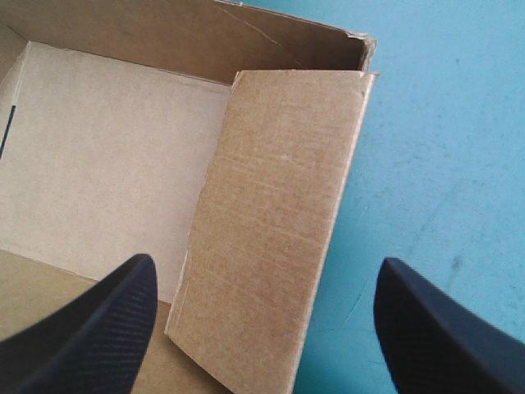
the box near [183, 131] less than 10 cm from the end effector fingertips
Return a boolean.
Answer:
False
